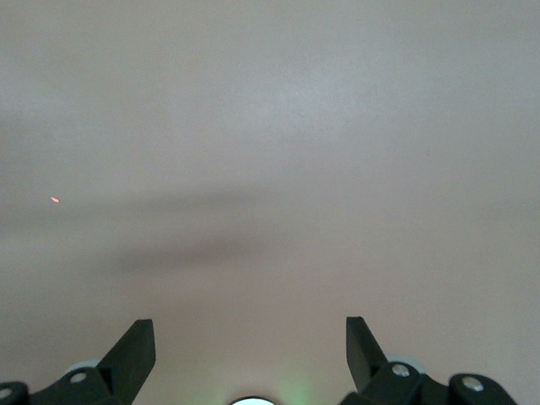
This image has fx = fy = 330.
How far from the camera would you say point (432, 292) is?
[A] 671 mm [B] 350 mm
[A] 671 mm
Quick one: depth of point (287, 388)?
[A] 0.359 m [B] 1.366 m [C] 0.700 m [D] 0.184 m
[C] 0.700 m
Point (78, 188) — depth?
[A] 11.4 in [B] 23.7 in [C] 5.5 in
[B] 23.7 in
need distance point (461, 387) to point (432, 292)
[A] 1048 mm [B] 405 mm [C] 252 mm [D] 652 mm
[D] 652 mm
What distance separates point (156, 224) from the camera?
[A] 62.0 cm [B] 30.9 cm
[A] 62.0 cm
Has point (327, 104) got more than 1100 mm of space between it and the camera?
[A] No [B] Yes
[A] No
